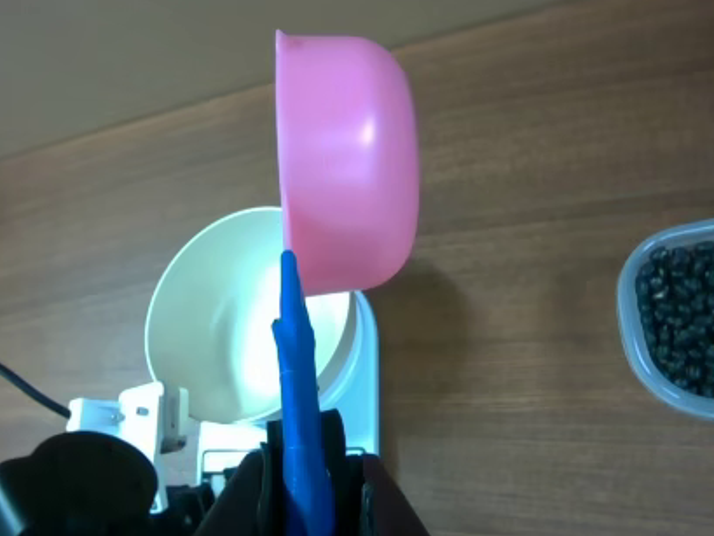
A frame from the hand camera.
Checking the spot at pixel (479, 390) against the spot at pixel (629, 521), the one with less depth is the spot at pixel (629, 521).
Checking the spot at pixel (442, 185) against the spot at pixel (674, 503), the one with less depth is the spot at pixel (674, 503).
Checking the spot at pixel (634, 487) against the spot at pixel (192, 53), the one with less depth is the spot at pixel (634, 487).
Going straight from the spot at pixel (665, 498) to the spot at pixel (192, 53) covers 59 cm.
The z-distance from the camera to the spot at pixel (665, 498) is 36 cm.
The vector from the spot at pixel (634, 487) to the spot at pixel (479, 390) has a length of 11 cm.
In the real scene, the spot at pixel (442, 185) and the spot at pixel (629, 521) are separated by 29 cm, point to point.
